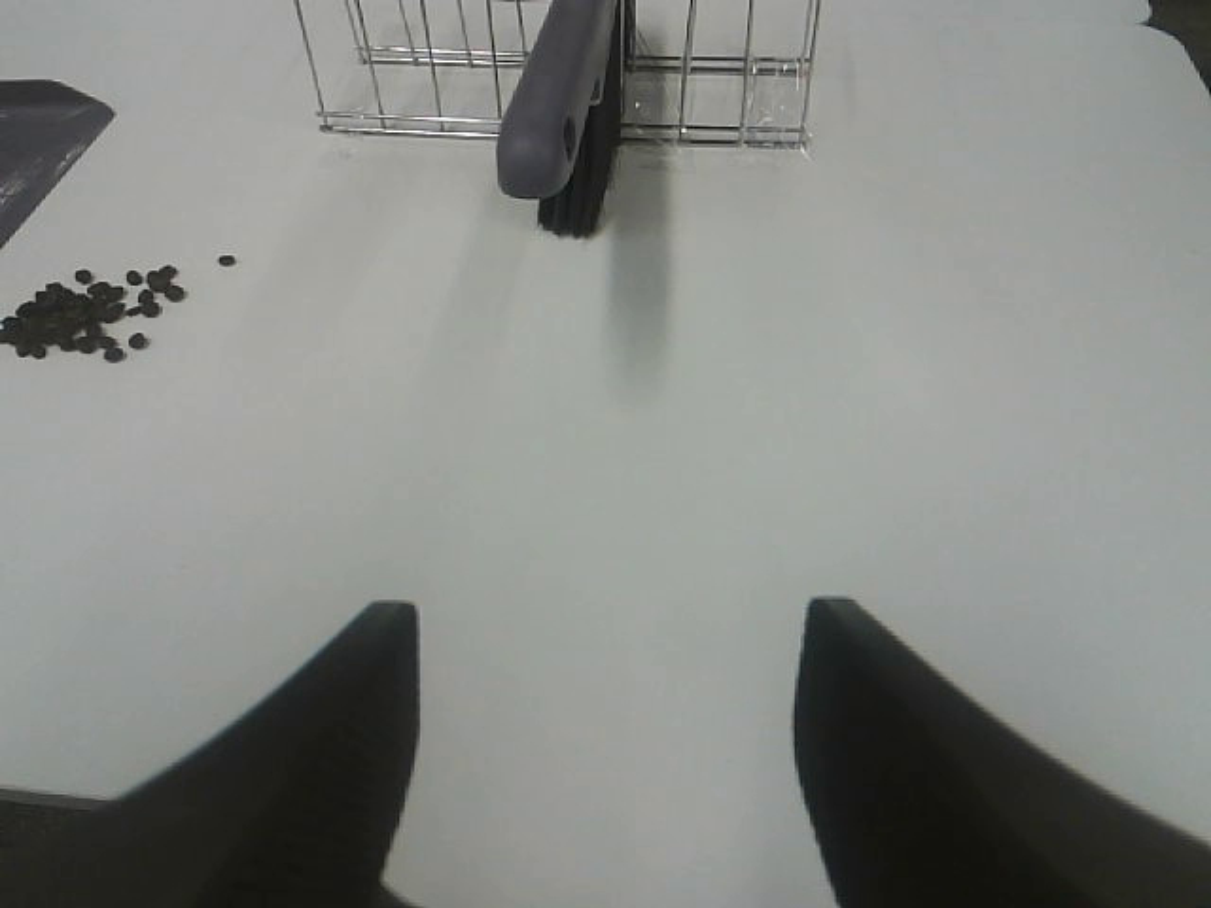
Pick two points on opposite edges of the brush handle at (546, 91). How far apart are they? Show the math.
True span ≈ 2.9 cm
Opposite edges: (520, 82), (589, 107)
Span in pixels = √((589 - 520)² + (107 - 82)²) = 73 px
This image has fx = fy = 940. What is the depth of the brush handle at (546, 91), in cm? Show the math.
Distance = focal length · true span / span in pixels = 940 · 2.9 / 73 = 37.3 cm
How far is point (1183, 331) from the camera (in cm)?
46.7
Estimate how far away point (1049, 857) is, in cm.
6.6
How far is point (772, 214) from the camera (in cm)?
53.1
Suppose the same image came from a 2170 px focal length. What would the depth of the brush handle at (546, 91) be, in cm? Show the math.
Distance = focal length · true span / span in pixels = 2170 · 2.9 / 73 = 86.2 cm
